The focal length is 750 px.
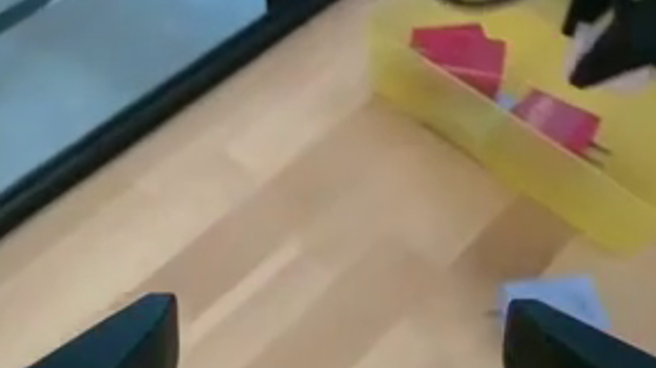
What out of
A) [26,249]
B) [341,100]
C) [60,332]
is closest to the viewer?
[60,332]

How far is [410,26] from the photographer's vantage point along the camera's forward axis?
61.5cm

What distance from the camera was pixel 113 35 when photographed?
74.56 inches

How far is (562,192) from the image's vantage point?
1.695 feet

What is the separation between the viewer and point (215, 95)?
60.0cm

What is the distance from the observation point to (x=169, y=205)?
531mm

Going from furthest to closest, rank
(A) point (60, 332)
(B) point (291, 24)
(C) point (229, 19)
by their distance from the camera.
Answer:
1. (C) point (229, 19)
2. (B) point (291, 24)
3. (A) point (60, 332)

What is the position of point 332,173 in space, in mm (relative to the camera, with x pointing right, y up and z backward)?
(2, 8, -555)

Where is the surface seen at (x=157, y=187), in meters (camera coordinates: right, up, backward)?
(-0.126, -0.002, -0.539)

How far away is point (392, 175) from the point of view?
0.555 metres

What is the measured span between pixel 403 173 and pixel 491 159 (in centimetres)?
6.3

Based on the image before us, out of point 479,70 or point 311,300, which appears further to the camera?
point 479,70

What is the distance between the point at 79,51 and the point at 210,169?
56.96 inches

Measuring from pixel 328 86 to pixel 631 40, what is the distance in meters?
0.252

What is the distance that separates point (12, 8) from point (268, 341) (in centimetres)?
179.3

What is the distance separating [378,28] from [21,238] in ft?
0.990

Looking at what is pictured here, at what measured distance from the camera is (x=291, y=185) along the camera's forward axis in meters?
0.546

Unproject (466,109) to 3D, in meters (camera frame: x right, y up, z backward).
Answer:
(0.096, 0.053, -0.538)

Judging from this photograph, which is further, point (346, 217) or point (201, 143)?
point (201, 143)

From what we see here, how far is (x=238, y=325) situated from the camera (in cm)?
47.4

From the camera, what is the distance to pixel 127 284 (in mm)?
488

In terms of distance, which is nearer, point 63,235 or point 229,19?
point 63,235

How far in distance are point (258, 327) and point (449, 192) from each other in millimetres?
174
